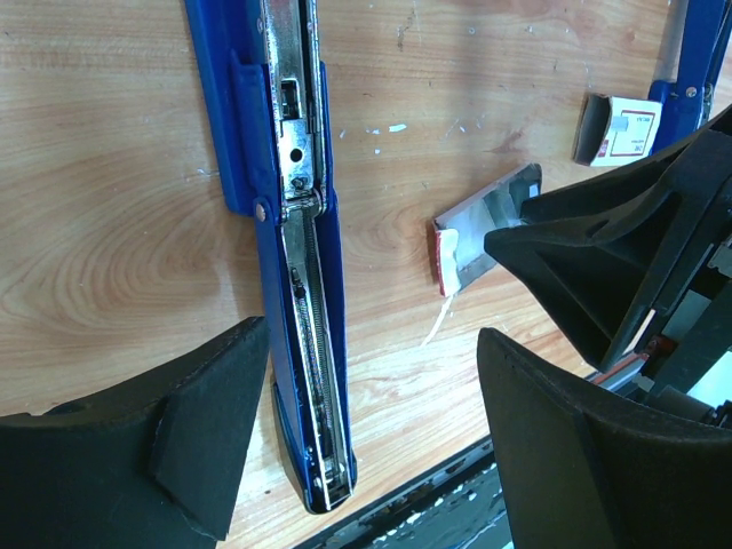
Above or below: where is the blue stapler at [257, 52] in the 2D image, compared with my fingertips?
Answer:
above
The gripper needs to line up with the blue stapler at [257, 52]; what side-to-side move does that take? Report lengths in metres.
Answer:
0.031 metres to the left
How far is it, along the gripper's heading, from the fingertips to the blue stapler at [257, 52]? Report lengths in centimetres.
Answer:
4.0 centimetres
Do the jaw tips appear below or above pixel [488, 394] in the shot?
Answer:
above
